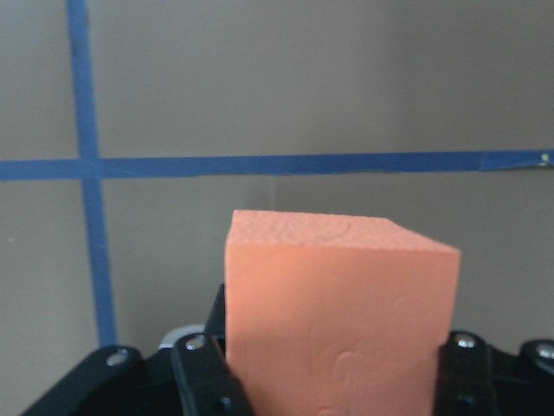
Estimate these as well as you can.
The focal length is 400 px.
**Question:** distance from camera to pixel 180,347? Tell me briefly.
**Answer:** The estimated depth of pixel 180,347 from the camera is 103 millimetres.

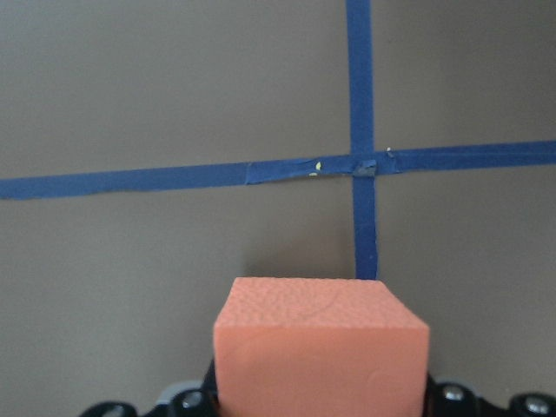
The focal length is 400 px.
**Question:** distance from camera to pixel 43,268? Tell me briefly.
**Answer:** The estimated depth of pixel 43,268 from the camera is 180 millimetres.

